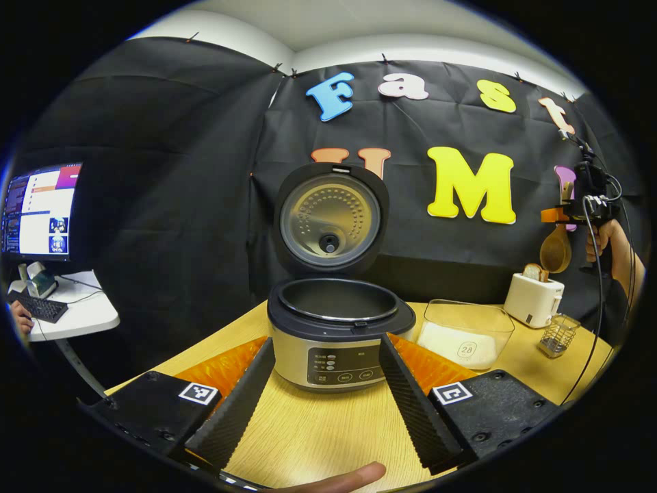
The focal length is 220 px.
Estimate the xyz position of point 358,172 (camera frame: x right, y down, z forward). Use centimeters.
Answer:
(5.0, -14.4, 34.9)

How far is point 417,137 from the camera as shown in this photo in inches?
26.37

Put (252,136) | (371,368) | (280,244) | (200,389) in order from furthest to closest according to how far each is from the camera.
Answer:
(252,136)
(280,244)
(371,368)
(200,389)

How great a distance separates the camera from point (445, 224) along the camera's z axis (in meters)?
0.654

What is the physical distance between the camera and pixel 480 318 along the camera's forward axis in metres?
0.505

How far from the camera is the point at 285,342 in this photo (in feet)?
0.714

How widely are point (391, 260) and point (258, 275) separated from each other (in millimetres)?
541

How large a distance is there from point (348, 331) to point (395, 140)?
2.593 feet

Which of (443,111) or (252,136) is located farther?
(252,136)

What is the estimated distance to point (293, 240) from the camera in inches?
15.34

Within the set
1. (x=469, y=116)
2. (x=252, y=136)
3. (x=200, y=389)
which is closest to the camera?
(x=200, y=389)

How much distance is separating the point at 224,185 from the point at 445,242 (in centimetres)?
87.3

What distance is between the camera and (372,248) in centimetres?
42.5

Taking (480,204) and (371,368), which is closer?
(371,368)

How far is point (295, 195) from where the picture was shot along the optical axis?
358 millimetres

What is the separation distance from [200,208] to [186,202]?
0.068m

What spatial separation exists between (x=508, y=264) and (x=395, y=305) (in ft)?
1.997

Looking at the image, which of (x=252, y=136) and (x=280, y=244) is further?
(x=252, y=136)

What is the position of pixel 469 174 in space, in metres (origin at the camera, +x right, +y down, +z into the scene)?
(0.481, -0.284, 0.594)

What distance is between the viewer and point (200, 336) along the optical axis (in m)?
0.747

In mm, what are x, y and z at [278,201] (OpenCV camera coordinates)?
(-85, -86, 353)

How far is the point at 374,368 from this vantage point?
0.222m

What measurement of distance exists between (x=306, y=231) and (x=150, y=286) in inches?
28.51
